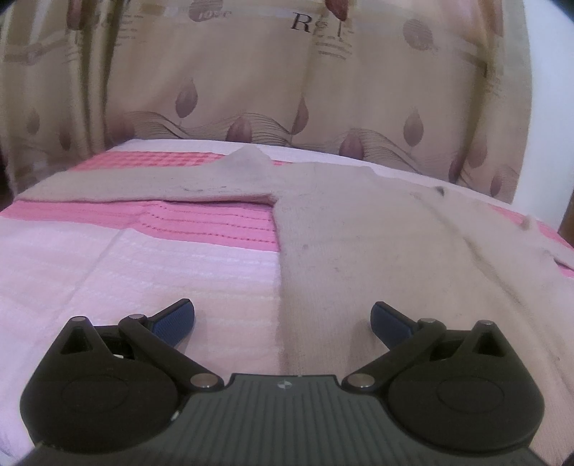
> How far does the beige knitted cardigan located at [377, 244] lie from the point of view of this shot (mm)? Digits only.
243
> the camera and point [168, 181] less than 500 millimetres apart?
Yes.
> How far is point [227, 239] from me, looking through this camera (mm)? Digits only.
229
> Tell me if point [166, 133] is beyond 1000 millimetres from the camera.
No.
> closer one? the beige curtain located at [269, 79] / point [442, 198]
point [442, 198]
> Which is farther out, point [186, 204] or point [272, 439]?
point [186, 204]
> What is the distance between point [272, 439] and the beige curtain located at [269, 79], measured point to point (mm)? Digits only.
581
